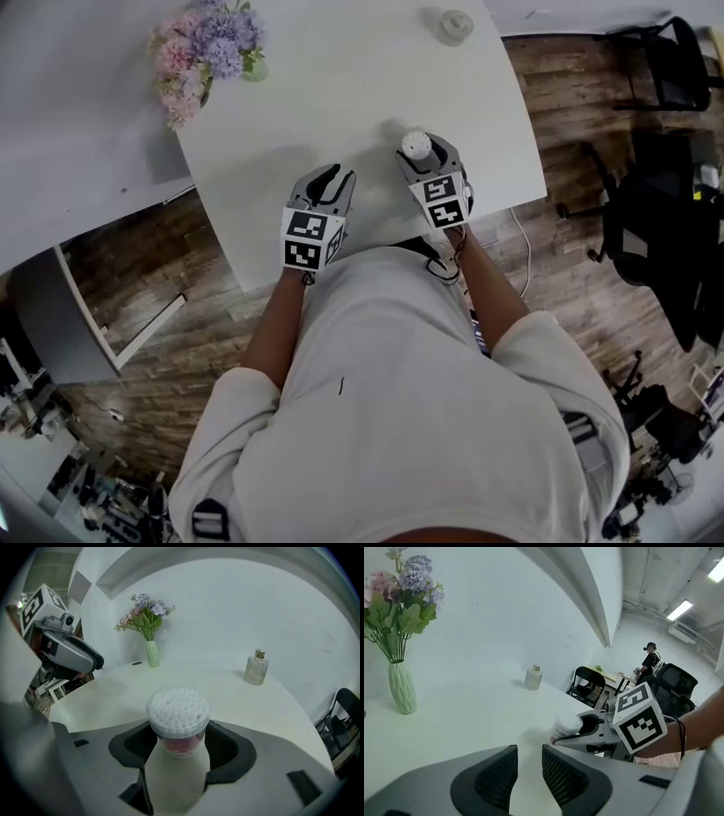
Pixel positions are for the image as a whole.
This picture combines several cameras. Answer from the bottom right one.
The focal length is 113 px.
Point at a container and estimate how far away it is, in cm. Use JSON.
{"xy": [568, 724], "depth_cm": 21.0}
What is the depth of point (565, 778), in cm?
6.9
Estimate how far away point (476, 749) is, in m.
0.19
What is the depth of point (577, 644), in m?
1.21
